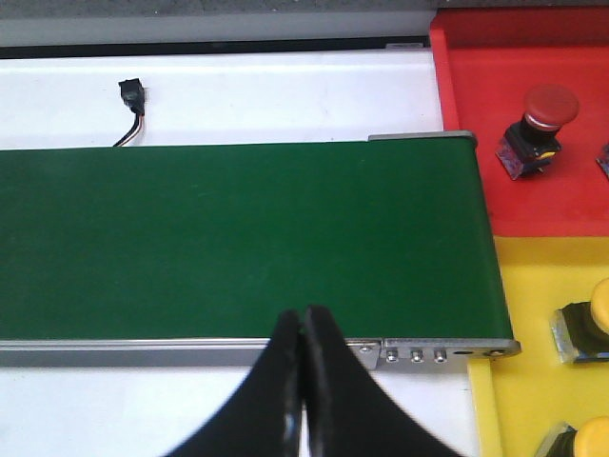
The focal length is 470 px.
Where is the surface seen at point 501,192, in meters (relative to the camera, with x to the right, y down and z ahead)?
(0.168, -0.021, 0.394)

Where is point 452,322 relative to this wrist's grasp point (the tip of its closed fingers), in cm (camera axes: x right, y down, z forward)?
(8.6, 3.0, 16.2)

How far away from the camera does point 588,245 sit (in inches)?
13.60

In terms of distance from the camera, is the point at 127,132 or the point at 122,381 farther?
the point at 127,132

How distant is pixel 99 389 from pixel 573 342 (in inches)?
12.86

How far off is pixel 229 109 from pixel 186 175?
145mm

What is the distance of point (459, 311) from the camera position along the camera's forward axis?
0.923 ft

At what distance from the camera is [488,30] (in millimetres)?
457

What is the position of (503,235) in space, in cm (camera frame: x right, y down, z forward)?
(14.8, 1.3, 34.4)

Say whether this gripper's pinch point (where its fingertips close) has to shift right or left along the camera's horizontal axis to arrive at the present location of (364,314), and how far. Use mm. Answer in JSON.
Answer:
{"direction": "right", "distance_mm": 36}

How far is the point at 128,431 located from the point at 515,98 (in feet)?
1.40

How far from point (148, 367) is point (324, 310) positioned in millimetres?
278

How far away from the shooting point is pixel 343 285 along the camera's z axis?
295 mm

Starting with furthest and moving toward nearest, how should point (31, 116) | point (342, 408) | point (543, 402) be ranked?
point (31, 116)
point (543, 402)
point (342, 408)

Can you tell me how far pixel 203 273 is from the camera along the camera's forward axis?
30.6 cm

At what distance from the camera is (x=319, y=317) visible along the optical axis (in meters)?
0.11

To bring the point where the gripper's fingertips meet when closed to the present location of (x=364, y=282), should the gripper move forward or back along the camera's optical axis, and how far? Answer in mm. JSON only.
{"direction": "forward", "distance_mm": 179}

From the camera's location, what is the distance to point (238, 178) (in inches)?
13.39

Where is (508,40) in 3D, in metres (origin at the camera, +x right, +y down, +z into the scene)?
(0.204, -0.175, 0.467)

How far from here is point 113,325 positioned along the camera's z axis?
293 millimetres

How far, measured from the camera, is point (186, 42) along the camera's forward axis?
50.7 cm

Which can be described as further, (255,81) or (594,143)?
(255,81)

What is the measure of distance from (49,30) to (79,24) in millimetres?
39

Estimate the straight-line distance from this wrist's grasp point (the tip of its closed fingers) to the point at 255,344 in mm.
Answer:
175

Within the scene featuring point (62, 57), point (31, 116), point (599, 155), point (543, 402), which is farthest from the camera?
point (62, 57)

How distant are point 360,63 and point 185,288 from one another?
306 millimetres
